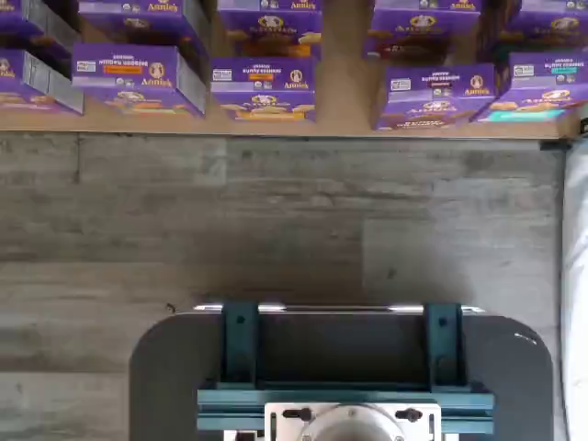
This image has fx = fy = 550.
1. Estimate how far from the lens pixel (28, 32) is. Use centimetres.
81.8 centimetres
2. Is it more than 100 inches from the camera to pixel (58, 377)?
No
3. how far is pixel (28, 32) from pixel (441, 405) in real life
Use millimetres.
762 millimetres
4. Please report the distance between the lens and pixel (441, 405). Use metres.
0.605 metres
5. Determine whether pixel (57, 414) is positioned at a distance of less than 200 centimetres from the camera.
Yes
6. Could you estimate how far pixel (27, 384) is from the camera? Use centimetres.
102.3 centimetres
